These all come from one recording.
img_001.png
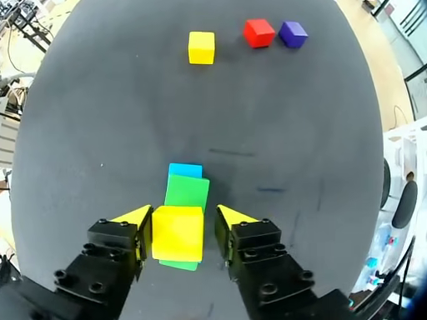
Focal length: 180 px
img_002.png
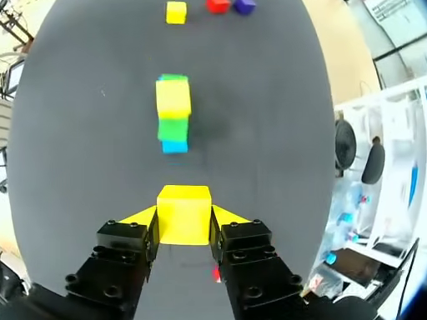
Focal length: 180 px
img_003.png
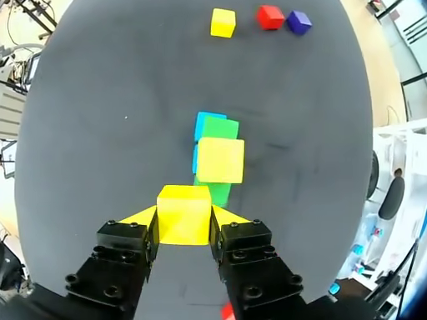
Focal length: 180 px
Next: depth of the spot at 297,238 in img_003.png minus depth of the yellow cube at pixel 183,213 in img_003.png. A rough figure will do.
~14cm.
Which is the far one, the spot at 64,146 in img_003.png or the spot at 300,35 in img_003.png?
The spot at 300,35 in img_003.png.
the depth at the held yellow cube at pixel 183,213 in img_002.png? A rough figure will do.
~9cm.
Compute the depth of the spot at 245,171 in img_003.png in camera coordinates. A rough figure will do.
~22cm.
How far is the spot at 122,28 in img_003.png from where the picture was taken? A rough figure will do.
~18cm.
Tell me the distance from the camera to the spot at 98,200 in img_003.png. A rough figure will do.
~19cm.
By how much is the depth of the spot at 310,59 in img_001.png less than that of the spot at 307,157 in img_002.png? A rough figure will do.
9cm.
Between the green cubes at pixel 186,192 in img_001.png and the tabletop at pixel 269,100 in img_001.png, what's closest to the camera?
The green cubes.
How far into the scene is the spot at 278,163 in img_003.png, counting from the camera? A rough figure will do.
~22cm.
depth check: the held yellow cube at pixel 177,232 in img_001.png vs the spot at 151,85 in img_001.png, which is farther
The spot at 151,85 in img_001.png.
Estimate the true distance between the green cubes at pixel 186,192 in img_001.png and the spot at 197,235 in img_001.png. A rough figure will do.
~4cm.
